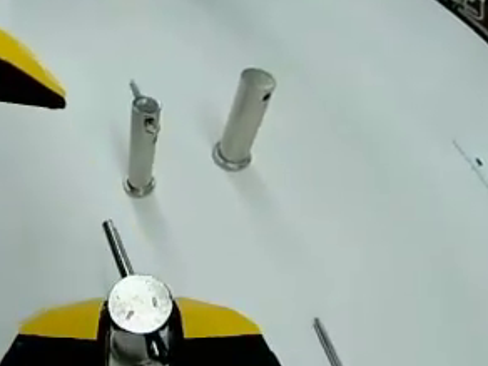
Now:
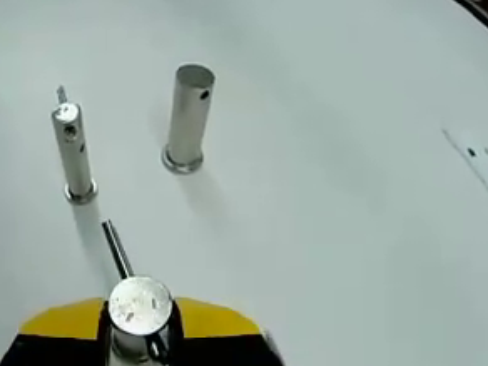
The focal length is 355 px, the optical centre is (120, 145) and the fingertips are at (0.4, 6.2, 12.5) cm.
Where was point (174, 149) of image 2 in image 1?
[226, 147]
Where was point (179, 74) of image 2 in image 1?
[244, 76]
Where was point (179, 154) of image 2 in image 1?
[231, 152]
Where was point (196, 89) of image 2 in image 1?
[259, 91]
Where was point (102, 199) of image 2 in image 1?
[159, 193]
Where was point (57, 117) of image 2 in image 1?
[135, 109]
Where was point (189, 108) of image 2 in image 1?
[249, 108]
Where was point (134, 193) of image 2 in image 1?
[190, 188]
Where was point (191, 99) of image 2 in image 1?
[253, 100]
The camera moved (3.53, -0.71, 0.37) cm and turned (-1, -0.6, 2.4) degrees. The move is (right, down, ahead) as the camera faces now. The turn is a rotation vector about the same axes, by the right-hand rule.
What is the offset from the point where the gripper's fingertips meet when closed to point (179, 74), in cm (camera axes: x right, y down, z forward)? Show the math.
Same point in image 1: (244, 76)
Lens distortion: too large to triangulate
Depth ≈ 17.3 cm
Right of the camera = (x − centre x) × depth / focal length = (179 − 120) × 17.3 / 355 = 2.9 cm
Down from the camera = (y − centre y) × depth / focal length = (74 − 145) × 17.3 / 355 = -3.5 cm
Offset = (right, down, depth) − fingertips = (2.9, -3.5, 17.3) − (0.4, 6.2, 12.5) = (2.5, -9.7, 4.8) cm
Between the fingers? no
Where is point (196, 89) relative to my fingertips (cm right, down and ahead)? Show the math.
Same point in image 1: (259, 91)
Lens distortion: too large to triangulate
Depth ≈ 16.7 cm
Right of the camera = (x − centre x) × depth / focal length = (196 − 120) × 16.7 / 355 = 3.6 cm
Down from the camera = (y − centre y) × depth / focal length = (89 − 145) × 16.7 / 355 = -2.6 cm
Offset = (right, down, depth) − fingertips = (3.6, -2.6, 16.7) − (0.4, 6.2, 12.5) = (3.2, -8.8, 4.2) cm
Between the fingers? no
